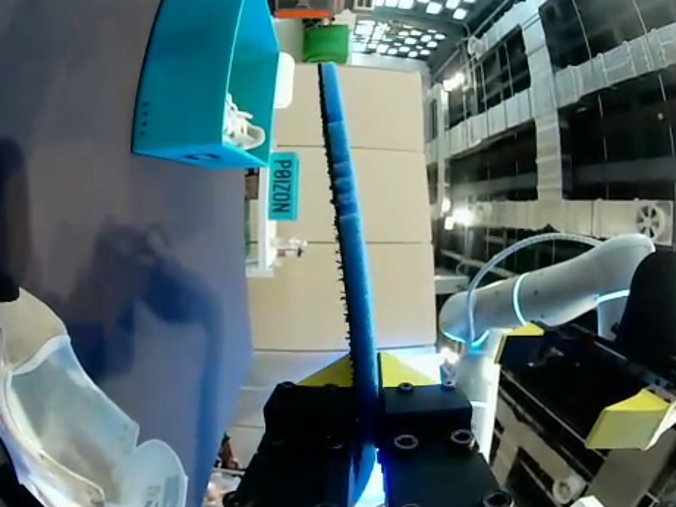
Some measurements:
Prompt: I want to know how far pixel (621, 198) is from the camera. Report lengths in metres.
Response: I'd estimate 3.336 m.

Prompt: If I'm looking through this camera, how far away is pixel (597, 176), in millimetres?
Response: Approximately 3758 mm.

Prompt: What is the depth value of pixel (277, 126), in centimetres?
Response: 239.6 cm or so.

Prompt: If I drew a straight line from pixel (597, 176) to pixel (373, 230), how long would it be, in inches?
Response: The distance is about 174.8 in.

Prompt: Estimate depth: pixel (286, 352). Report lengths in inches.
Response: About 88.5 in from the camera.

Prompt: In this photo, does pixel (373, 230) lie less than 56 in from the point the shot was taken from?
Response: no

